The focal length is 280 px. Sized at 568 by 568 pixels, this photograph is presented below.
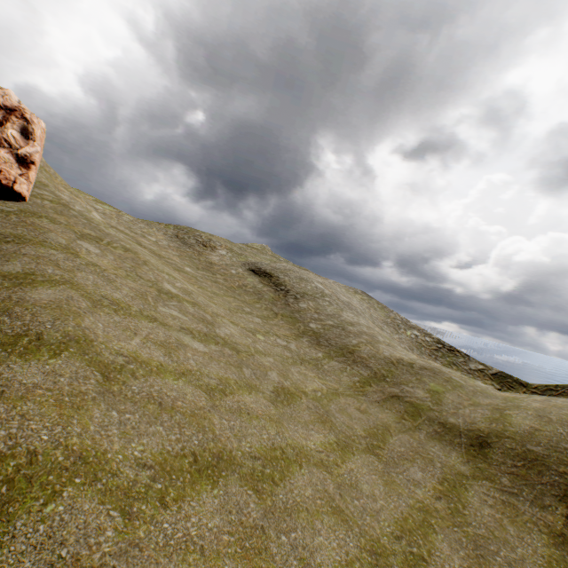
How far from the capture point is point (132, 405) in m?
6.78

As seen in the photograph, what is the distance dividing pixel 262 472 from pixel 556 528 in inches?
392

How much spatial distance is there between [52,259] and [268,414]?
31.1 ft

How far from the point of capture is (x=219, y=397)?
931cm

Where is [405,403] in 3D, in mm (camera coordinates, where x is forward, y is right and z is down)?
(15414, 6575, 6479)

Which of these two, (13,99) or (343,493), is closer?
(343,493)

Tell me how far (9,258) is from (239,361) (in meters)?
8.75

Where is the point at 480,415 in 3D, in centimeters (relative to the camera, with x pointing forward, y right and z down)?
(1452, 1005, 674)

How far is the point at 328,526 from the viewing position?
702 centimetres

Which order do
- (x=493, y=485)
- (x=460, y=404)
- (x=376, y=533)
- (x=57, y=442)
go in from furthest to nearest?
(x=460, y=404)
(x=493, y=485)
(x=376, y=533)
(x=57, y=442)

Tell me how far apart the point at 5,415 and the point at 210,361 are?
6540mm

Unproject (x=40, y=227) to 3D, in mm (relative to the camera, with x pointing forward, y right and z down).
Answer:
(11906, -10213, -2363)

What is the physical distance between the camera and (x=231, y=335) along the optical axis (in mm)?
14781

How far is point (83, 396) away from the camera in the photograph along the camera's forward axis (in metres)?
6.11

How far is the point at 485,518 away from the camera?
9.31 metres

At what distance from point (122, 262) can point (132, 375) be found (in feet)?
26.5

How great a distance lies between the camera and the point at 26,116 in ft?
53.4

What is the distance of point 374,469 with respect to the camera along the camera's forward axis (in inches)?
396

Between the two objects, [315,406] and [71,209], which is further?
[71,209]

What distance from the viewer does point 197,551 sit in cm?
505

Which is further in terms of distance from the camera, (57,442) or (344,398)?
(344,398)

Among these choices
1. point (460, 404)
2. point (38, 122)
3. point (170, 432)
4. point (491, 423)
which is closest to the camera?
point (170, 432)

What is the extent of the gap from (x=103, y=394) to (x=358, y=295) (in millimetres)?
44014
